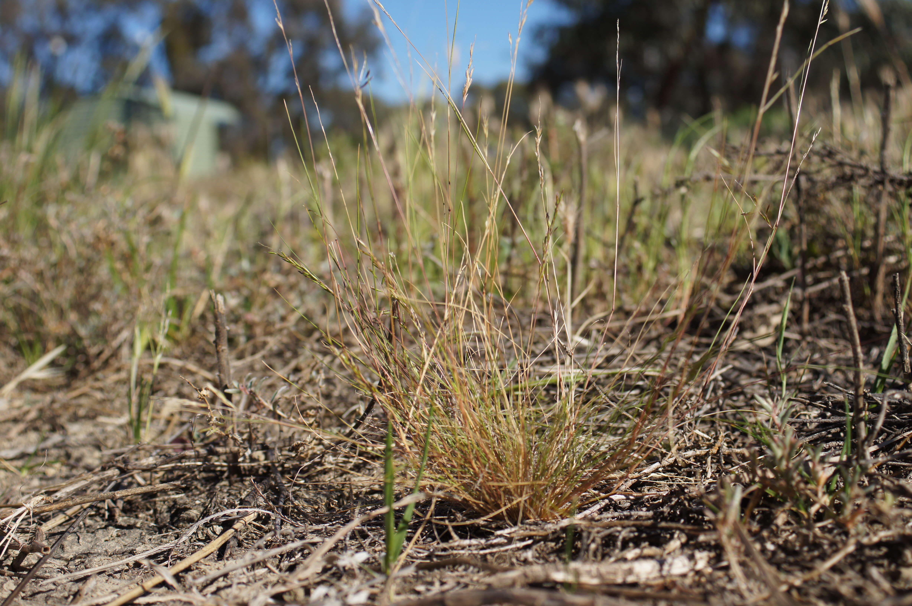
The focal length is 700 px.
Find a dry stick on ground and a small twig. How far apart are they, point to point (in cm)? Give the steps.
Dry stick on ground: pixel (881, 210), depth: about 49.6 cm
Small twig: pixel (857, 367), depth: about 34.5 cm
Difference across the image: about 14.2 cm
Depth difference = 49.6 - 34.5 = 15.1 cm
Total distance = sqrt(difference across the image^2 + depth difference^2) = sqrt(14.2^2 + 15.1^2) = 20.7 cm
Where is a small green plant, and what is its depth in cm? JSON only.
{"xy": [388, 501], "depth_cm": 31.2}
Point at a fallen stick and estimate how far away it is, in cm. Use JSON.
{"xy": [150, 551], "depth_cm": 38.4}
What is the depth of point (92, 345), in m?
0.63
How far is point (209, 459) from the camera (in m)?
0.47
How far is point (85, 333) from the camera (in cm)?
61.2
